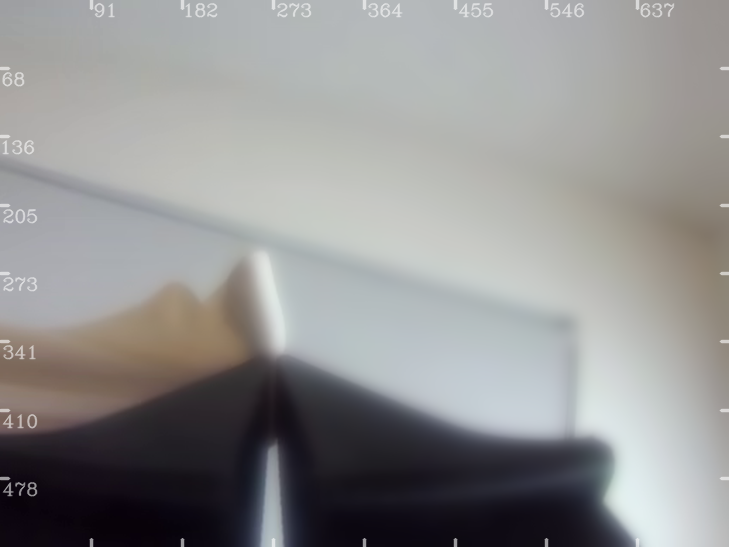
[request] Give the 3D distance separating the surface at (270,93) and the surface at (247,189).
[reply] 29.5 cm or so.
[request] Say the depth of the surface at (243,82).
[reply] About 109.1 cm from the camera.
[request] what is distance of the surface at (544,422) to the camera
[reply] 88.4 cm, roughly.
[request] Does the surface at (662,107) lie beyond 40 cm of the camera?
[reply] Yes.
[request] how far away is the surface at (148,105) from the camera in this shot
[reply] Somewhere near 101.3 cm.
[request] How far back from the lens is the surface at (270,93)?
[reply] 109.8 cm from the camera.
